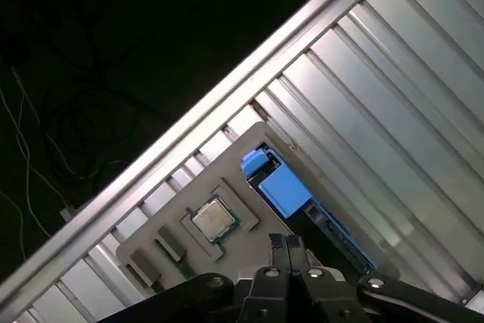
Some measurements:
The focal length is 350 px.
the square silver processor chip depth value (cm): 34.1
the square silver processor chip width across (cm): 3.2
